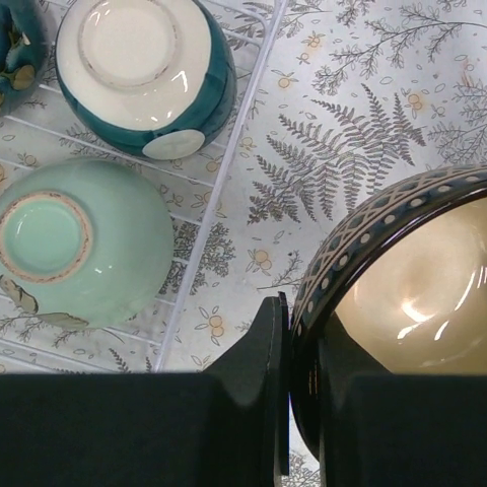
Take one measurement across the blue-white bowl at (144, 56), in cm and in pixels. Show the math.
Physical size ≈ 10.5 cm
Edges: (60, 80), (235, 80)
Size in pixels = 235 − 60 = 175 px
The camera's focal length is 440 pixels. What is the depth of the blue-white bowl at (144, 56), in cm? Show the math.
Distance = focal length × physical size / size in pixels = 440 × 10.5 / 175 = 26.4 cm
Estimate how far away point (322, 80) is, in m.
0.350
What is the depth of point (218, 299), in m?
0.338
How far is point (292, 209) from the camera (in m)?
0.345
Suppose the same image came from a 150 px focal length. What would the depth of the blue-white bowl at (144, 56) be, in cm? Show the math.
Distance = focal length × physical size / size in pixels = 150 × 10.5 / 175 = 9.0 cm
